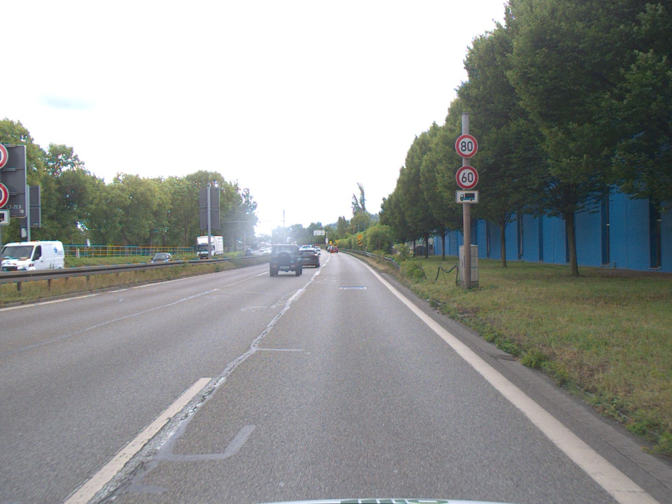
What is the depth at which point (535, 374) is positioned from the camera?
28.4 feet

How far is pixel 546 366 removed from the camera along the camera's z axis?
29.4 feet

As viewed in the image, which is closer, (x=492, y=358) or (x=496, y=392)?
(x=496, y=392)

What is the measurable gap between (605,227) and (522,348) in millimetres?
31998

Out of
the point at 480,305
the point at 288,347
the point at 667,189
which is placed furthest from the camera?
the point at 667,189

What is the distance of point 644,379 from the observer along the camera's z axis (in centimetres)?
739

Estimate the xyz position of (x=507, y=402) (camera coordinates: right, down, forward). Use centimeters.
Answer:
(178, 147, 695)

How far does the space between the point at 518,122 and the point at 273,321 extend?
1627 centimetres

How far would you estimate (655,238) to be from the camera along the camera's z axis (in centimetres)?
3340

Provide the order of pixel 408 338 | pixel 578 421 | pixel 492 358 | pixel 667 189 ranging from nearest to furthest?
pixel 578 421 → pixel 492 358 → pixel 408 338 → pixel 667 189

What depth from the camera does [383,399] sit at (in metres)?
6.95

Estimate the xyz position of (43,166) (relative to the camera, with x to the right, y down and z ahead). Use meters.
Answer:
(-26.09, -7.32, 61.49)

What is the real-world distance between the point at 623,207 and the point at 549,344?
29.5 meters

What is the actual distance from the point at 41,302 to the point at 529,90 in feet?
46.9

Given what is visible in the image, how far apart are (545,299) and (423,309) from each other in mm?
3305

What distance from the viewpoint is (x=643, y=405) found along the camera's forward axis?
253 inches

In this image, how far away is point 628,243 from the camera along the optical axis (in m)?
36.1

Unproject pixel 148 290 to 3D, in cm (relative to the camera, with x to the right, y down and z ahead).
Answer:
(-694, 136, 2529)

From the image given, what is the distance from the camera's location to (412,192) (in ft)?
216

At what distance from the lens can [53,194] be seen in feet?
225

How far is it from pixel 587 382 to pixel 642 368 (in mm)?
772

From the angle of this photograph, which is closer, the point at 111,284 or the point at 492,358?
the point at 492,358

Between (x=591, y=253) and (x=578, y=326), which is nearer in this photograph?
(x=578, y=326)
